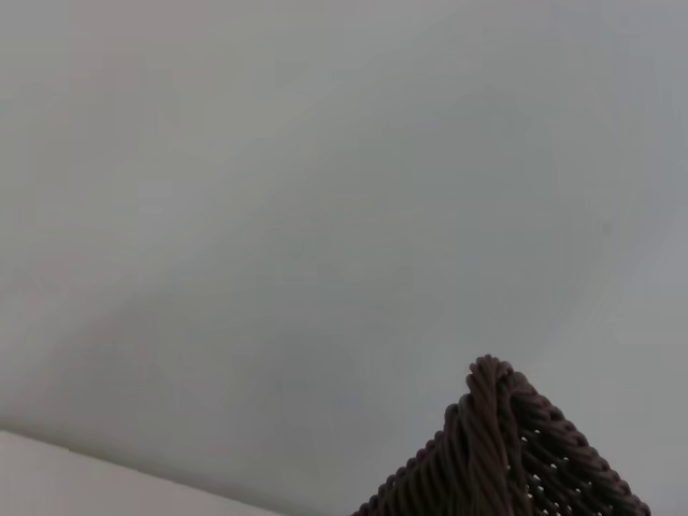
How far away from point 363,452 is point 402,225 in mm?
186

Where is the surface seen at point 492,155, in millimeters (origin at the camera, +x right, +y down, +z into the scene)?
(95, -64, 401)

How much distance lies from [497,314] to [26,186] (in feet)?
1.011

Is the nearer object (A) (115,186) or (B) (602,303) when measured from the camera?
(A) (115,186)

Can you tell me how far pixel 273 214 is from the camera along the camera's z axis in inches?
14.20

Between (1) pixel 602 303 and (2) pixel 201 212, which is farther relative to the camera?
(1) pixel 602 303

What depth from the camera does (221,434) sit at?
0.429 meters

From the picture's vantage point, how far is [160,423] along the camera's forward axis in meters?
0.406

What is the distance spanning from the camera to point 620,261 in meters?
0.488

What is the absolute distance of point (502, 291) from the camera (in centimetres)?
45.5

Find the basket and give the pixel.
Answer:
(505, 456)

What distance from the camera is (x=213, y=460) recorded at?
1.434 ft

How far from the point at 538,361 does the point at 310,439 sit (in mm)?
182

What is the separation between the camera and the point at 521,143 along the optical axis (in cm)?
40.6

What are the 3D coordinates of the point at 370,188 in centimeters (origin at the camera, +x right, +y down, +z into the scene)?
(1.9, -4.2, 37.7)

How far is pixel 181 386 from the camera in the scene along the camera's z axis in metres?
0.398

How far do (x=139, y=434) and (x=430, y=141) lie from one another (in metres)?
0.250
